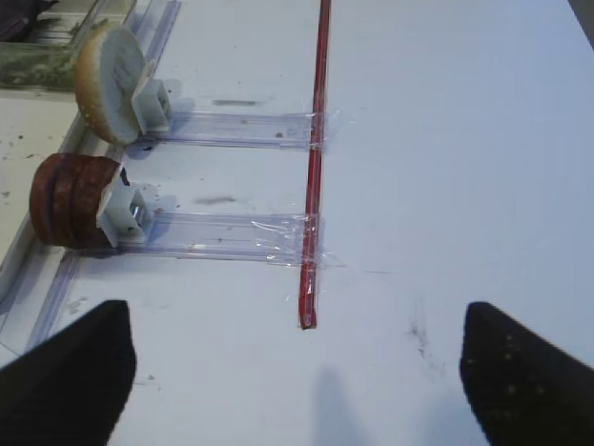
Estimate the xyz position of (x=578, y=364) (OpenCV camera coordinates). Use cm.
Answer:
(5.2, 2.6, 8.8)

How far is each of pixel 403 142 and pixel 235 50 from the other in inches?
7.88

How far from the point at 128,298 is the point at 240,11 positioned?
0.34 m

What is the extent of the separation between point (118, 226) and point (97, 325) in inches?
8.85

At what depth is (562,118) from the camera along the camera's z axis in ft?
1.33

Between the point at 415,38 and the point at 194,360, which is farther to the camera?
the point at 415,38

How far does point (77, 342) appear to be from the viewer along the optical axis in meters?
0.10

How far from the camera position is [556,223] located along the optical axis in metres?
0.34

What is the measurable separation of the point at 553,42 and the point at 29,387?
1.749 ft

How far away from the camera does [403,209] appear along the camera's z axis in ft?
1.15

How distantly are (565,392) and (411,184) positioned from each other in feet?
0.97

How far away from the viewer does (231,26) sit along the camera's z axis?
1.602 feet

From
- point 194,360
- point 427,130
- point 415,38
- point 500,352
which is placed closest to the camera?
point 500,352

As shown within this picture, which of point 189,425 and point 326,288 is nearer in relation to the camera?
point 189,425

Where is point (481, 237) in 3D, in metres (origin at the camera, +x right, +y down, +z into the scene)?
(0.132, 0.011, 0.337)

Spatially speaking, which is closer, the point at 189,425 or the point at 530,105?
the point at 189,425

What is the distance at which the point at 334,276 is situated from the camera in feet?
1.05

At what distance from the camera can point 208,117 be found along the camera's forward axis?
41.0 cm

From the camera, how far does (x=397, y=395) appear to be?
0.907ft

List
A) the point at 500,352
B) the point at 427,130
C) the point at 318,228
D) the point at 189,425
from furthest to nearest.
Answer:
the point at 427,130, the point at 318,228, the point at 189,425, the point at 500,352

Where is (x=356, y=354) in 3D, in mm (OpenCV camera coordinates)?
(36, 81, 290)

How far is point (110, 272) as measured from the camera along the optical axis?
0.33 meters

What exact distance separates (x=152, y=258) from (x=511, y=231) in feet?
0.85
